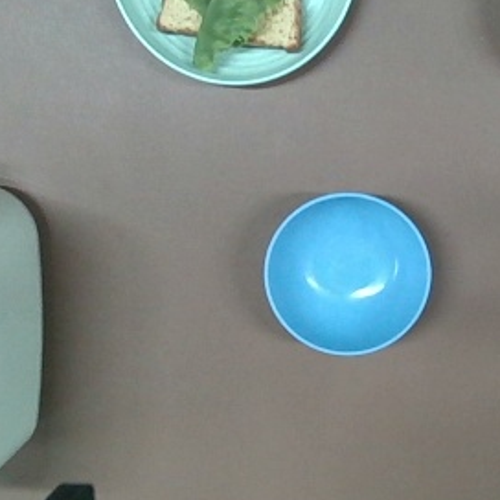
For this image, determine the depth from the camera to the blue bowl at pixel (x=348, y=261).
approx. 61.9 cm

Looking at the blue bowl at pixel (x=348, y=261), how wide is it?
approx. 14.0 cm

